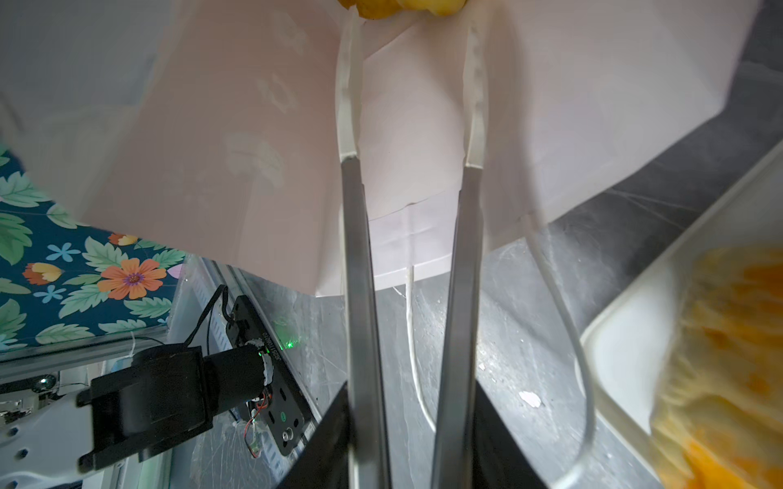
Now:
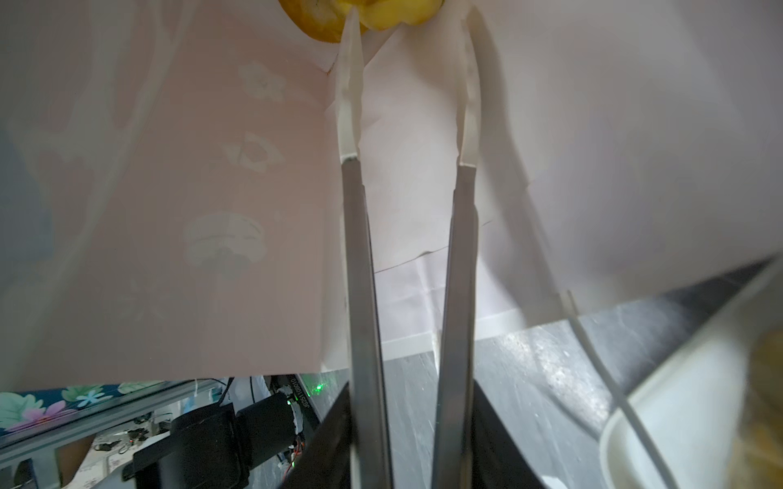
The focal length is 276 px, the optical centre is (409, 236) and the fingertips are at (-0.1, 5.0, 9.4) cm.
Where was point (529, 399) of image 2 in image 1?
[516, 328]
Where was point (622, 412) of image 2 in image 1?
[590, 331]
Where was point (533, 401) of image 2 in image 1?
[517, 330]
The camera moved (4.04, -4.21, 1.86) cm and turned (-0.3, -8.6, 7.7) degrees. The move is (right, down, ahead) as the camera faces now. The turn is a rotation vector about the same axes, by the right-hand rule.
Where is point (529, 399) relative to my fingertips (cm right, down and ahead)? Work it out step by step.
In image 1: (516, 328)
Lens distortion: small
With the camera's turn undone = (516, 328) rotated by (0.3, 8.6, -7.7) degrees = (579, 314)
Shift in y = 314 - 399 = -85 px
Pixels from centre = 314 - 236 = 78 px
Depth = (focal length * move down - pixels from centre * move ahead) / shift = (276 * (-4.21) - 78 * 1.86) / (-85) = (-1161.96 - 145.08) / (-85) = -1307.04 / (-85) = 15.4 cm
Right of the camera ~ 6.7 cm
Down from the camera ~ 8.6 cm
From the fingertips = (right, down, depth) - fingertips = (6.7, 8.6, 15.4) - (-0.1, 5.0, 9.4) = (6.8, 3.6, 6.0) cm
Between the fingers? no
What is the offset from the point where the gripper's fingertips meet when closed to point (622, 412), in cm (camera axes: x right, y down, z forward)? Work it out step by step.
In image 1: (590, 331)
Lens distortion: small
With the camera's turn undone = (590, 331) rotated by (0.3, 8.6, -7.7) degrees = (669, 310)
Shift in y = 310 - 412 = -102 px
Pixels from centre = 310 - 236 = 74 px
Depth = (focal length * move down - pixels from centre * move ahead) / shift = (276 * (-4.21) - 74 * 1.86) / (-102) = (-1161.96 - 137.64) / (-102) = -1299.6 / (-102) = 12.7 cm
Right of the camera ~ 9.8 cm
Down from the camera ~ 7.7 cm
From the fingertips = (right, down, depth) - fingertips = (9.8, 7.7, 12.7) - (-0.1, 5.0, 9.4) = (9.9, 2.7, 3.3) cm
Between the fingers? no
